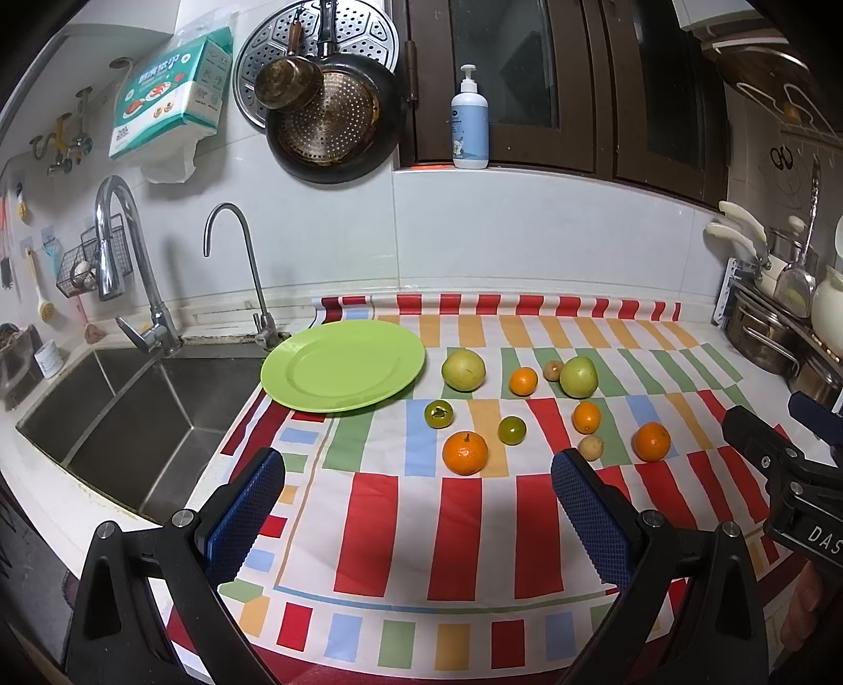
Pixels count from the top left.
Of the two, the green plate located at column 343, row 367 and the tan fruit located at column 591, row 448, which one is farther back?
Answer: The green plate.
Of the two, the pale pear located at column 462, row 370 and the big tangerine located at column 465, row 453, which one is farther back?
Answer: The pale pear.
Of the two, the striped cloth located at column 474, row 532 and the small brown fruit located at column 554, row 370, which one is farther back?
Answer: The small brown fruit.
how far is the tan fruit located at column 591, row 448 from the green apple located at column 578, row 375 in real life
Answer: Roughly 97 mm.
The green tomato located at column 439, row 414 is how far from the camera?
Answer: Roughly 323 mm.
